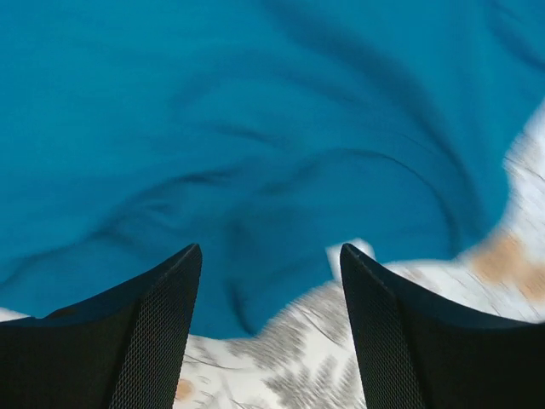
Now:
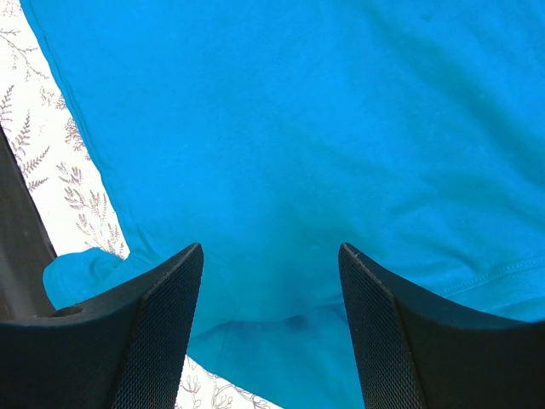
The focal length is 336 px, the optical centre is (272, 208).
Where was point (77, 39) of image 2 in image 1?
out of view
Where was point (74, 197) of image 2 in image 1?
out of view
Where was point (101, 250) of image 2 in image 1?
out of view
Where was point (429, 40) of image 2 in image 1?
out of view
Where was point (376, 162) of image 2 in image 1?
[141, 51]
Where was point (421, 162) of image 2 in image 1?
[187, 43]
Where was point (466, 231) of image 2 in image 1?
[245, 107]
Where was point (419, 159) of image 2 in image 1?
[184, 40]
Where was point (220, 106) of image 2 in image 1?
out of view
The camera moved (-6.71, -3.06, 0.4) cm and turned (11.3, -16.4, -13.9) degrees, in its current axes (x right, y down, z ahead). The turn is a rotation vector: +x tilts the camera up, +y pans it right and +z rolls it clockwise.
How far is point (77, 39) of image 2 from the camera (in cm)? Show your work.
Same point in image 1: out of view, so can't triangulate
Depth ≈ 28.4 cm
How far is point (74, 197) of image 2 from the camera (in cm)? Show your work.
Same point in image 1: out of view, so can't triangulate
Depth ≈ 27.8 cm
